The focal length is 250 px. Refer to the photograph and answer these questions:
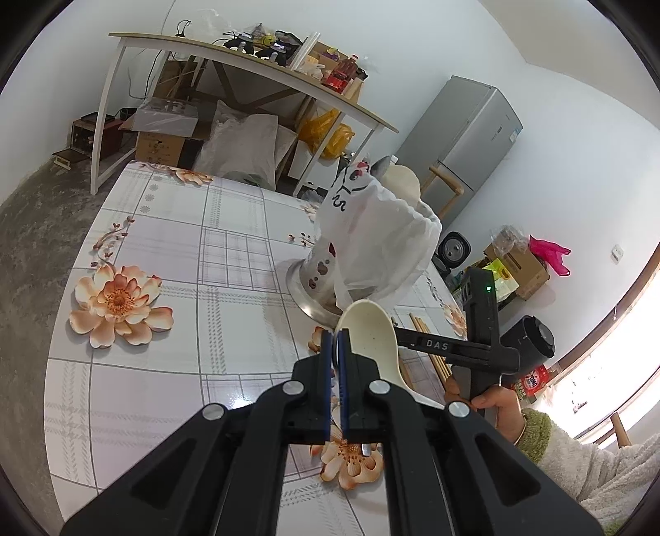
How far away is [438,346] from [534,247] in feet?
5.735

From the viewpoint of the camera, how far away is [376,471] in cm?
18.5

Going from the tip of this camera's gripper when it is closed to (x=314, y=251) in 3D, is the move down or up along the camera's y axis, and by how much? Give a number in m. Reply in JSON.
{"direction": "up", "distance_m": 0.065}

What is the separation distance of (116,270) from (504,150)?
2.612m

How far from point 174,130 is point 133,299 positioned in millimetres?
983

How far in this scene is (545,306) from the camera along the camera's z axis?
139.9 cm

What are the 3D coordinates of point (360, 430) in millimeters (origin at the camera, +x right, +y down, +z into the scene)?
(9, 45, 65)

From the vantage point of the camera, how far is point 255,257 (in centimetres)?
31.4

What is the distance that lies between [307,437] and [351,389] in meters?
0.023

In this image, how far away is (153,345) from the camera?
16.9 centimetres

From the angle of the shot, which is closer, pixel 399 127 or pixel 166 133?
pixel 166 133

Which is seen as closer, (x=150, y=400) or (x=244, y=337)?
(x=150, y=400)

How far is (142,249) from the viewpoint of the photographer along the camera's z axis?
0.222 metres

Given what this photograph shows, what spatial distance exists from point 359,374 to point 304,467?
0.469ft

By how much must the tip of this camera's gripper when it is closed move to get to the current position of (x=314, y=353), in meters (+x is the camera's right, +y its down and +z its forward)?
(-0.017, 0.044, 0.126)

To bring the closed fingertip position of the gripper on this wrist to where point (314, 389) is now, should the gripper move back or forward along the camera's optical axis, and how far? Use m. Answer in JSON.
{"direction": "back", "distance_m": 0.050}

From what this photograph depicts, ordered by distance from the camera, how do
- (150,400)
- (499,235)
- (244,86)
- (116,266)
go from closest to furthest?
(150,400)
(116,266)
(244,86)
(499,235)

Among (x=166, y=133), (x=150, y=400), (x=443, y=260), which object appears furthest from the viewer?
(x=443, y=260)

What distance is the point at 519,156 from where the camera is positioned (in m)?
1.668

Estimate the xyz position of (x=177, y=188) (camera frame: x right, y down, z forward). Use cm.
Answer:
(-22.5, -13.2, 30.9)

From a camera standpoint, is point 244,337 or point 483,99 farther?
point 483,99

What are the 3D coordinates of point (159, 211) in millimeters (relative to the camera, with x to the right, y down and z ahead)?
(-222, -87, 268)

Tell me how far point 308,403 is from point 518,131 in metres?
2.635

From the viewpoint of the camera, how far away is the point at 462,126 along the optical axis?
1.542 m

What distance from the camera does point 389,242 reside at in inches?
8.69

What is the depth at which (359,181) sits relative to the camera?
8.77 inches

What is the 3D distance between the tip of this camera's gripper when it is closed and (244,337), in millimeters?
129
